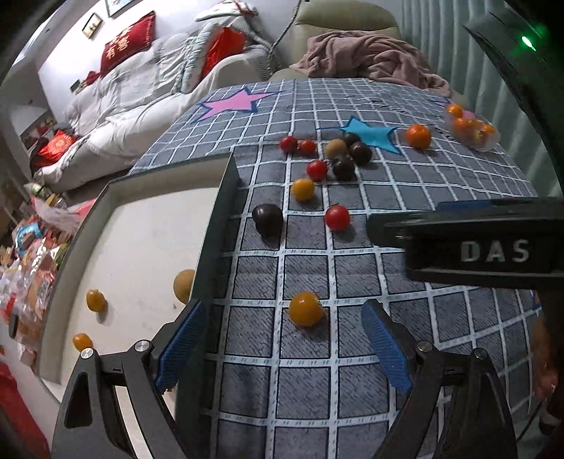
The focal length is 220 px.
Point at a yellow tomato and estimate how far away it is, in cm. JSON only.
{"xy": [306, 308], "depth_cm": 13.3}
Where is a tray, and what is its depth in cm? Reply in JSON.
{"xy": [212, 247], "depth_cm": 16.3}
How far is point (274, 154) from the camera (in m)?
0.264
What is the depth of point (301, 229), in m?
0.189
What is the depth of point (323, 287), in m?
0.156
